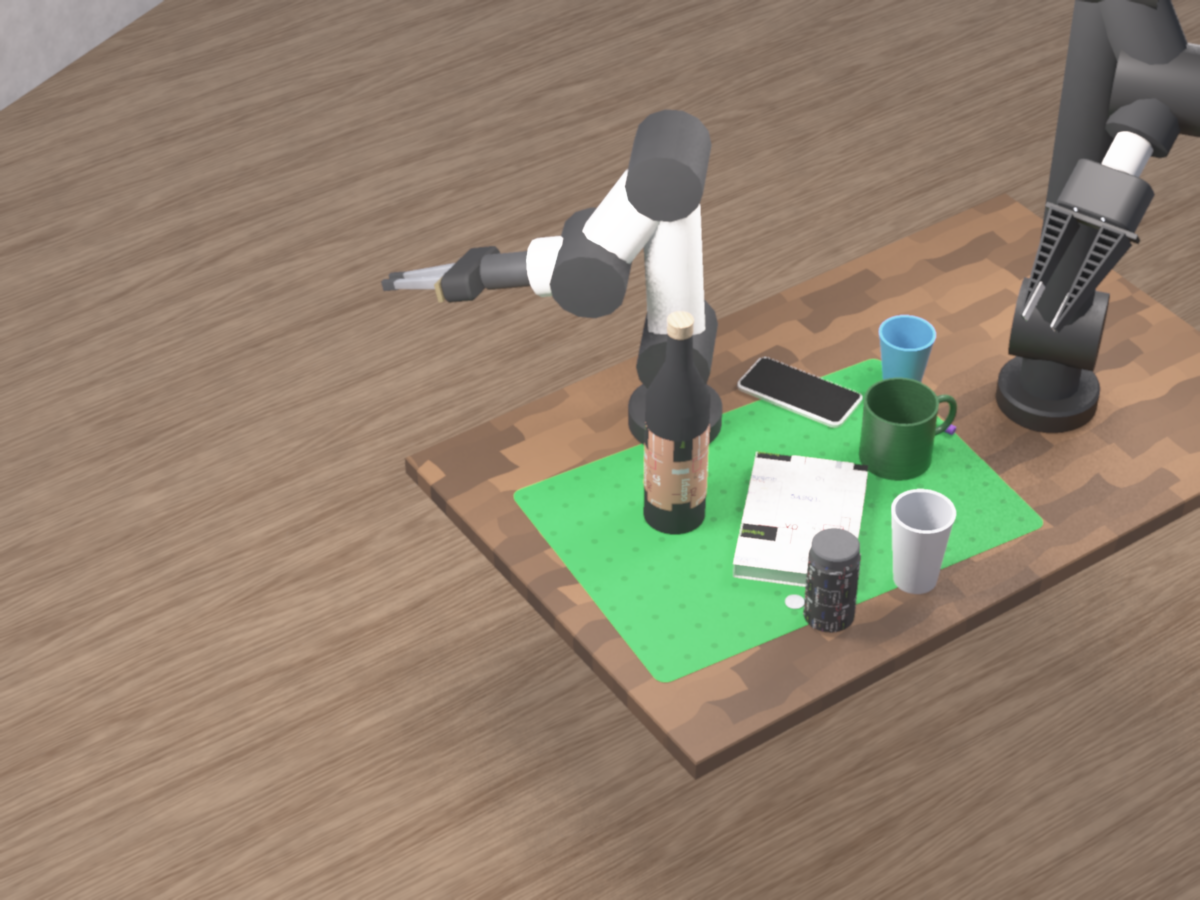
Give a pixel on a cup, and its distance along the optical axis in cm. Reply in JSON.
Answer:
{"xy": [905, 347], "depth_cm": 311.4}

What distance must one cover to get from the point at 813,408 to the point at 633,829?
742mm

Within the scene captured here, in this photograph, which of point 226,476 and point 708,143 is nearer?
point 708,143

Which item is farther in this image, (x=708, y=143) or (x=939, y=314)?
(x=939, y=314)

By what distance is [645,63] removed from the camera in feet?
16.24

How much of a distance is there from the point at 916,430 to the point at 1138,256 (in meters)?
1.70

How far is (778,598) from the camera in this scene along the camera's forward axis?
2815 mm

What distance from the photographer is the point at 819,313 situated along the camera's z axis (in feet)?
10.56

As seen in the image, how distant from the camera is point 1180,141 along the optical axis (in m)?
4.74

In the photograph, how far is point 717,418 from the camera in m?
3.01

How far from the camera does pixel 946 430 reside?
302.8 centimetres

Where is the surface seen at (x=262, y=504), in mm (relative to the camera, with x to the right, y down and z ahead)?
(-554, 90, 3948)

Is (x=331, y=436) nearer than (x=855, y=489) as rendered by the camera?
No

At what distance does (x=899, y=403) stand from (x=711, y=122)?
1.89 meters

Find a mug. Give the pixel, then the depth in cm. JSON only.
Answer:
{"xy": [901, 428], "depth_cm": 291.2}

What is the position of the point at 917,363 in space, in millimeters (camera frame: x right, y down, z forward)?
(404, -110, 3059)

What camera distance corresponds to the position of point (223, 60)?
4952 millimetres

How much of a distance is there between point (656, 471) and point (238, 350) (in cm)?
158.9

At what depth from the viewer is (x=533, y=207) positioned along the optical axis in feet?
15.00
